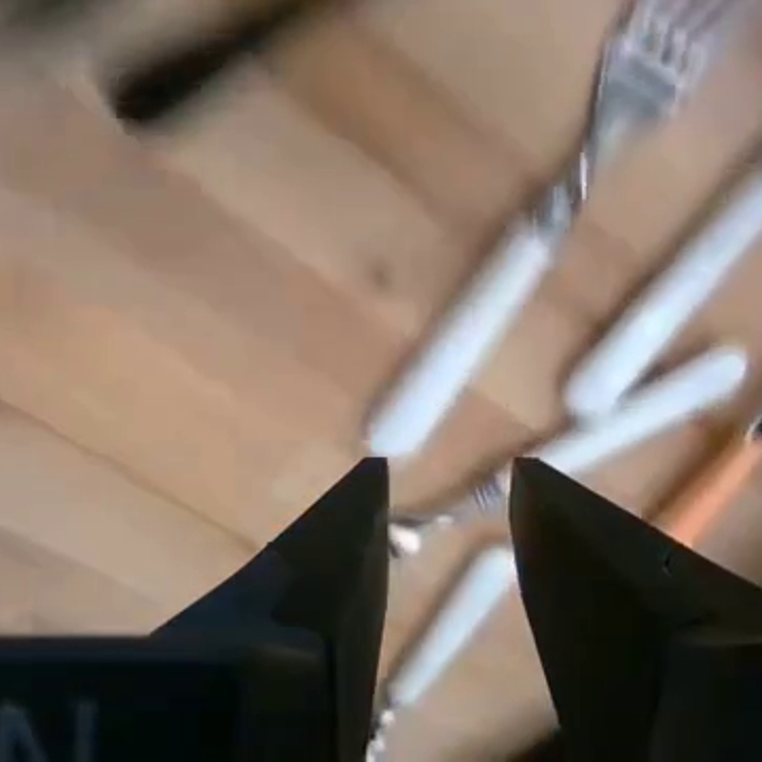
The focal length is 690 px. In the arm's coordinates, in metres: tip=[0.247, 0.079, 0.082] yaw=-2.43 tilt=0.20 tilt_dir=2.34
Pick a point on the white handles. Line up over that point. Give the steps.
White handles: pixel (473, 335)
Spot straight below the gripper: (435, 260)
Error right in the image ≈ 0.011 m
Error up in the image ≈ -0.021 m
Image right, in the arm's axes = (cos(yaw), sin(yaw)) = (cos(-2.43), sin(-2.43)) = (-0.757, -0.653)
Image up, in the arm's axes = (-sin(yaw), cos(yaw)) = (0.653, -0.757)
Move = error right × image right + error up × image up = 0.011 × (-0.757, -0.653) + (-0.021) × (0.653, -0.757) = (-0.022, 0.009) m
Goal = tip + move = (0.247, 0.079) + (-0.022, 0.009) = (0.225, 0.088) m
Distance to move = √((-0.022)² + 0.009²) = 0.024 m
Already lined up (within 0.02 m)? 0.024 ≥ 0.02, so no
